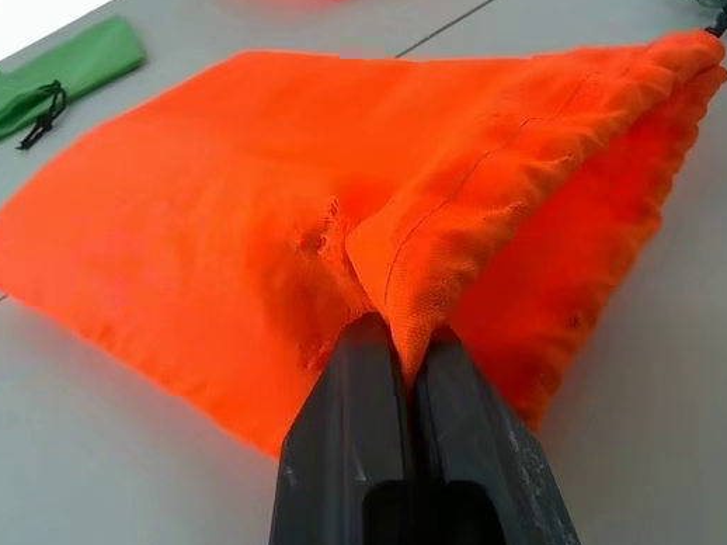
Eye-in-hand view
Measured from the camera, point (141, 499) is 12 cm away.
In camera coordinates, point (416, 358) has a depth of 8 cm.
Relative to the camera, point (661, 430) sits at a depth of 10 cm.
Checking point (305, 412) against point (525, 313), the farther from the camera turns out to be point (525, 313).
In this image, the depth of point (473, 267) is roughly 9 cm.
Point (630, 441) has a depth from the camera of 10 cm.
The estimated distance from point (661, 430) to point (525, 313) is 3 cm.
